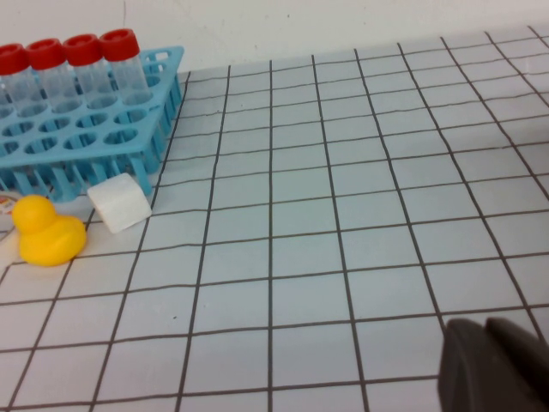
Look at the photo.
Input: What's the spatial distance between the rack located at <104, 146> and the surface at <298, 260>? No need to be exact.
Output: 6 inches
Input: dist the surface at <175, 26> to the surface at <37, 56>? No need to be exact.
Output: 6 inches
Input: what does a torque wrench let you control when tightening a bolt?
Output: how much torque is applied
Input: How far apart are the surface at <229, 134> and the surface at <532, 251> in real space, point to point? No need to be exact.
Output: 9 inches
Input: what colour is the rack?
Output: light blue
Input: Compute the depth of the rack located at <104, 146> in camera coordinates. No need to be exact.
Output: 13 inches
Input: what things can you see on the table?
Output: a rack, capped tubes, a duck-shaped toy and a white block
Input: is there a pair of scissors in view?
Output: no, i don't see any scissors.
